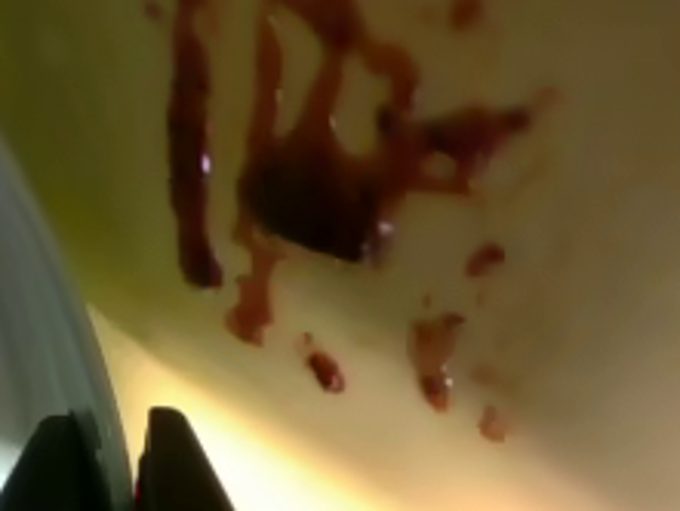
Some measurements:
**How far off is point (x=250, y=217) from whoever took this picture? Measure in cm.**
10.9 cm.

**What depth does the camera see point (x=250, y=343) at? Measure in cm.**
11.7 cm.

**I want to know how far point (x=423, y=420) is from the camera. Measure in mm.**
125 mm.

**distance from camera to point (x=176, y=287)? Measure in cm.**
11.4 cm.

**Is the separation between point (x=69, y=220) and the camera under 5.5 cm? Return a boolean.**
False

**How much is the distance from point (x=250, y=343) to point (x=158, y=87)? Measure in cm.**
3.2 cm.

